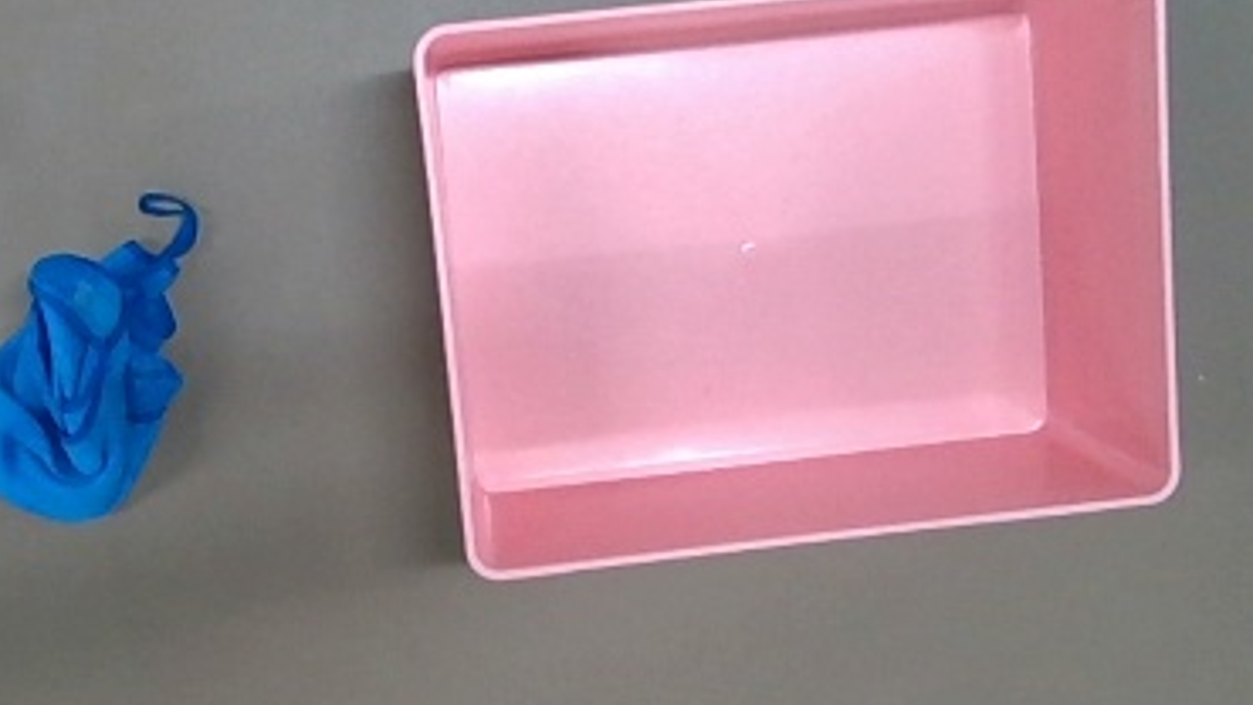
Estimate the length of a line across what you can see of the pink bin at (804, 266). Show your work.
Real size: about 33.2 cm
Edges: (445, 304), (1166, 232)
Apparent size = sqrt((1166 - 445)^2 + (304 - 232)^2) = 725 px
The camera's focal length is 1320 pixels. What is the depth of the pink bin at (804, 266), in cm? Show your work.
Distance from the camera = focal length * real size / apparent size = 1320 * 33.2 / 725 = 60.4 cm
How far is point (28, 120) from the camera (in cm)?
64.3
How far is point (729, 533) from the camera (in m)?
0.602
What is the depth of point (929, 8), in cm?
62.7
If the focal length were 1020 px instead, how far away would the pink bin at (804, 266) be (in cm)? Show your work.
Distance from the camera = focal length * real size / apparent size = 1020 * 33.2 / 725 = 46.7 cm
